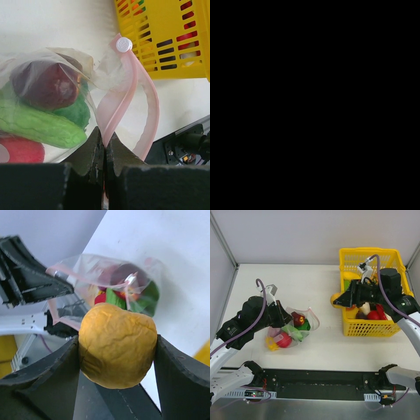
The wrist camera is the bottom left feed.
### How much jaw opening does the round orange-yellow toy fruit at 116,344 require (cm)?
Around 5.5 centimetres

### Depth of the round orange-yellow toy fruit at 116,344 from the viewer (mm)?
Around 116 millimetres

